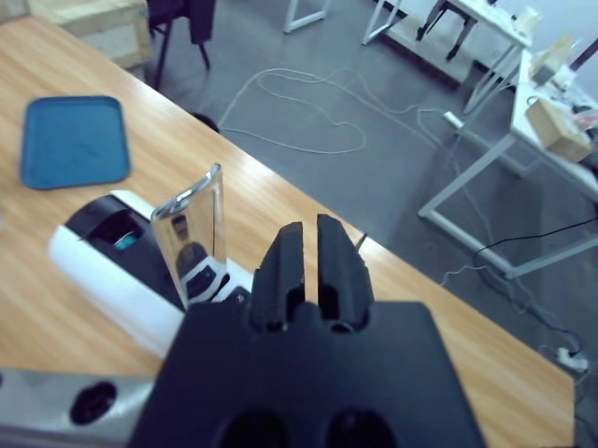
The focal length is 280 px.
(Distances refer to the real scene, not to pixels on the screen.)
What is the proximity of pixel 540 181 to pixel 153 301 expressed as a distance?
329.8 cm

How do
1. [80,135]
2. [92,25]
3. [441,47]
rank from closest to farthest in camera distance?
[80,135] < [92,25] < [441,47]

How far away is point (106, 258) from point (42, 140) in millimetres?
459

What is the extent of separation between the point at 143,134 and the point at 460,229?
178.2 cm

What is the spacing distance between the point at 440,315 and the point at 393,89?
258.0 centimetres

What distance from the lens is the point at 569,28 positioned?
107.87 inches

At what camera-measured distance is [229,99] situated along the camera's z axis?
1835 mm

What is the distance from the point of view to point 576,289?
76.03 inches

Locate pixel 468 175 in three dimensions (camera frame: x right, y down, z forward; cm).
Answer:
(85.4, -32.6, 146.1)

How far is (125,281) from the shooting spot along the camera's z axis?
24.3cm

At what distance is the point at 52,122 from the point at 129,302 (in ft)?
1.73

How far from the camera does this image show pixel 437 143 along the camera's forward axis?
2.33 metres

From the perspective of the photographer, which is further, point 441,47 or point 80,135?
point 441,47

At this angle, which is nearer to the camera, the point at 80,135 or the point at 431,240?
the point at 80,135

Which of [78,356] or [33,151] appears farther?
[33,151]

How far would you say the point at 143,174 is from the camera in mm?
539

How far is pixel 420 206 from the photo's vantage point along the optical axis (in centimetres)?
186.1

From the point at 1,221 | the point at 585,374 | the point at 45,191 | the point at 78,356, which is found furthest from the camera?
the point at 585,374

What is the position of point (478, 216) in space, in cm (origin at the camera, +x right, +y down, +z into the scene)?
(123.9, -14.8, 199.2)

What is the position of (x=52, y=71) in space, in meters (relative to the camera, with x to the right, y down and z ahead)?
(-0.567, -0.370, 0.596)

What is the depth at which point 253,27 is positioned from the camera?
2402 mm

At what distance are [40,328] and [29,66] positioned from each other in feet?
1.97

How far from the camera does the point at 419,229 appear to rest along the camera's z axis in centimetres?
174.6
